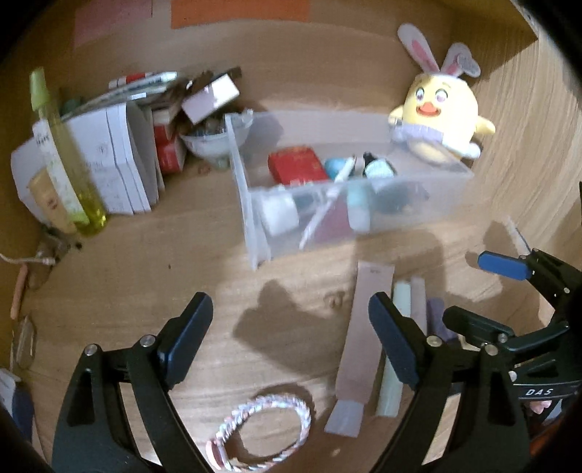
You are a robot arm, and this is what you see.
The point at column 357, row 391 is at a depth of 0.107 m.
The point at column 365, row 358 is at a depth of 0.125 m.
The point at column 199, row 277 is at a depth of 0.176 m.
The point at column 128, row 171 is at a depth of 0.180 m.
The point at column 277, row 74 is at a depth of 0.288 m.
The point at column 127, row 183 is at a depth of 0.191 m.
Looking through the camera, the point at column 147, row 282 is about 0.167 m away.
